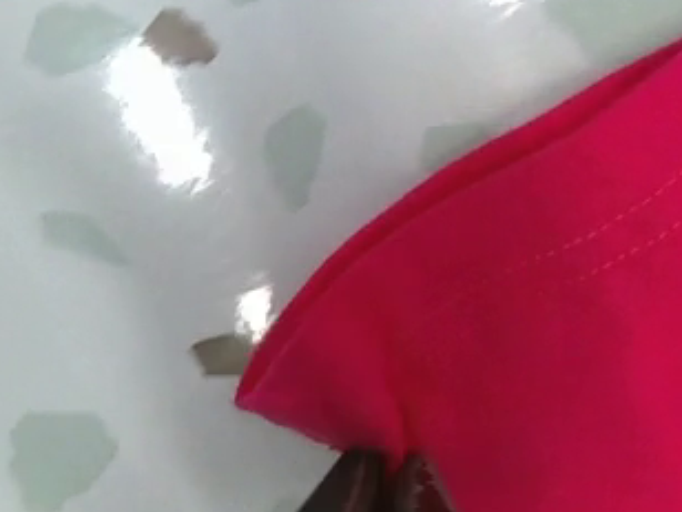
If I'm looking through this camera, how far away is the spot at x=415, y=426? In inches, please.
5.7in
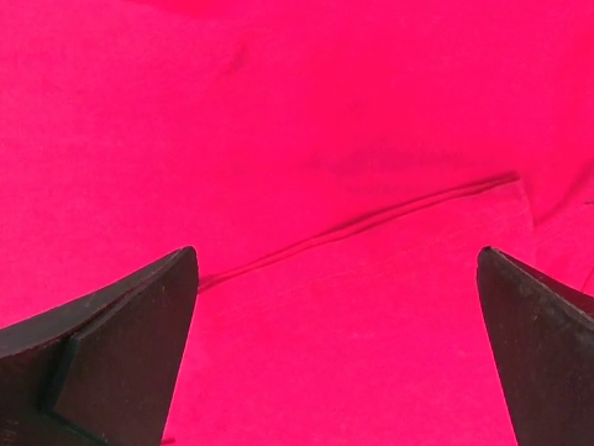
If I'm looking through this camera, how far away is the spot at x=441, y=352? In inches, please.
9.9in
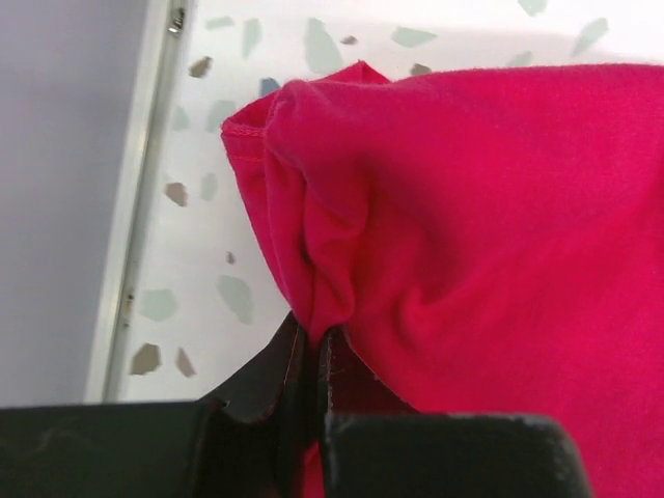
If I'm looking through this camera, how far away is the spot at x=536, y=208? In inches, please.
5.0in
